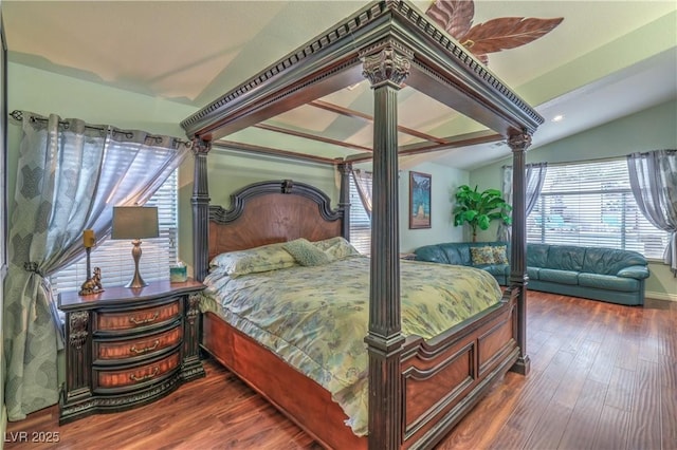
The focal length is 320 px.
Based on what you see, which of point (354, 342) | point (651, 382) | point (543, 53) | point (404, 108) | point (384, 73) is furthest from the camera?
point (404, 108)

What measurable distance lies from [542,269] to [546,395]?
13.0ft

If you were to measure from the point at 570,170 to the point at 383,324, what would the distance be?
6.41 metres

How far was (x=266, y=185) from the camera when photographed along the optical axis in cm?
366

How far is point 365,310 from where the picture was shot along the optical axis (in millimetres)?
1813

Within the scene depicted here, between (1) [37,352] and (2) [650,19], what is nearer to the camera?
(1) [37,352]

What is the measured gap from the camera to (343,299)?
6.61ft

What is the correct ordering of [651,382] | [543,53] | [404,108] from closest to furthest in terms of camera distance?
[651,382]
[543,53]
[404,108]

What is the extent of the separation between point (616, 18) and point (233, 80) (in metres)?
3.26

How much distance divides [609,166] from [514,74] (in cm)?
369

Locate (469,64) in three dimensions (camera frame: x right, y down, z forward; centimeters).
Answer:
(72, -89, 178)

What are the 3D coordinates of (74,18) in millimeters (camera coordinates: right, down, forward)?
(-1569, -1229, 1910)

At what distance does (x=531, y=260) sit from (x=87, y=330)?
6.72m

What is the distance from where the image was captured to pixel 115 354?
226 cm

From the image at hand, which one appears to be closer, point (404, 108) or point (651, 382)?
point (651, 382)

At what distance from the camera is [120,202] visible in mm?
2645

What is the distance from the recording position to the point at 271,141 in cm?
378

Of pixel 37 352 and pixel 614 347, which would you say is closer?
pixel 37 352

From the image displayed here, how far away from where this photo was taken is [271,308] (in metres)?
2.20

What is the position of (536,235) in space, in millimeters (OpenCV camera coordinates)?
(4051, 205, 6562)

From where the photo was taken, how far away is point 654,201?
201 inches

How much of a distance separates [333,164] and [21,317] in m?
3.36

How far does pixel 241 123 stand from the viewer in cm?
245
